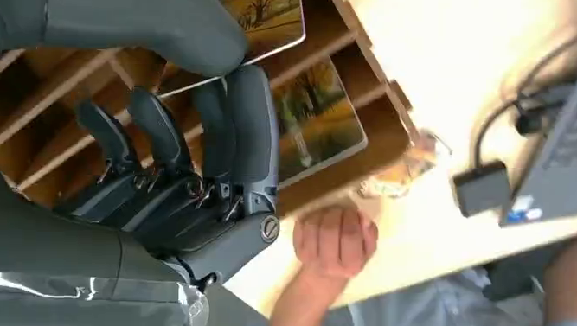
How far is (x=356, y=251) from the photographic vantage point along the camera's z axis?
1.228ft

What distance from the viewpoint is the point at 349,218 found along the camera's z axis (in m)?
0.388

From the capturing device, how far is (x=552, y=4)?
0.280 metres

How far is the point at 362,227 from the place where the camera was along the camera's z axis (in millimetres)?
384

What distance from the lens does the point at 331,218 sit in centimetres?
38.6

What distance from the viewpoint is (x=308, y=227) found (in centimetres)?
38.5

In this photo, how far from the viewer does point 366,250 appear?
384 mm
